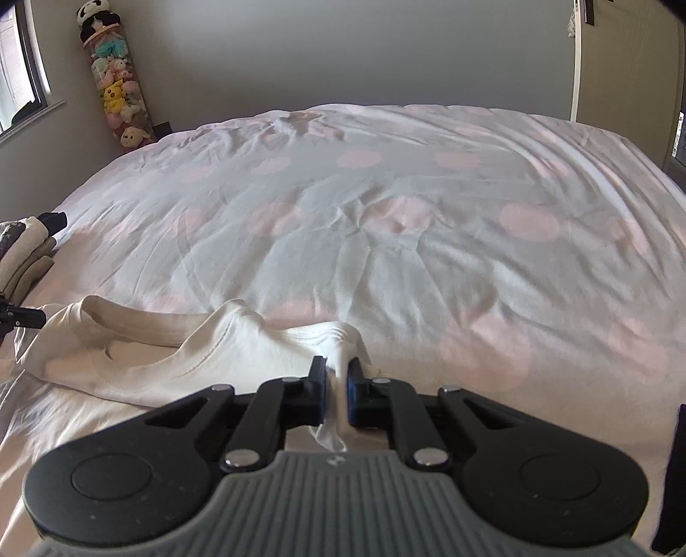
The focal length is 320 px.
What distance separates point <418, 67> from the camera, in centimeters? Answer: Around 116 centimeters.
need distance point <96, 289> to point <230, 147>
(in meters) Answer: I get 0.43 meters.
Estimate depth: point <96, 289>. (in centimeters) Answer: Estimated at 35 centimeters.
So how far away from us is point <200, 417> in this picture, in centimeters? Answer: Estimated at 7 centimeters.
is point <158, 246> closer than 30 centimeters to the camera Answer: No.
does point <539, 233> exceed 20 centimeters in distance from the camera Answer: Yes.
